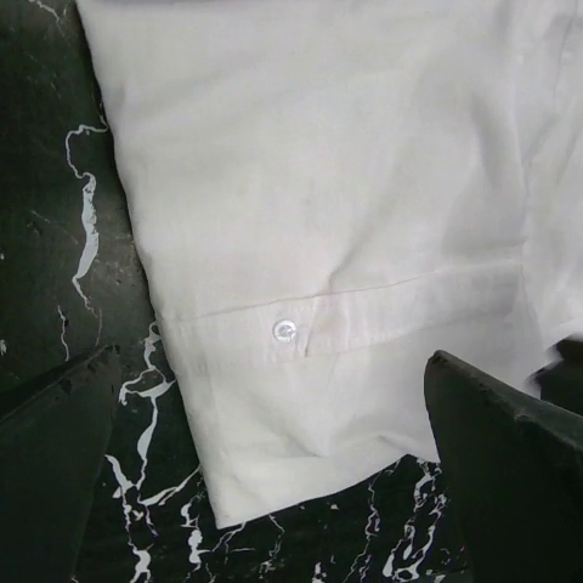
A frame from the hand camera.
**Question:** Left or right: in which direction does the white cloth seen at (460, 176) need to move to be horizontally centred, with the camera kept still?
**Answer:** left

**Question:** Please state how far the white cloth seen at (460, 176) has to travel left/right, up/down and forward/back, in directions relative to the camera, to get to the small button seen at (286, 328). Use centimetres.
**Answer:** 9.4 left; 8.1 down; 0.8 back

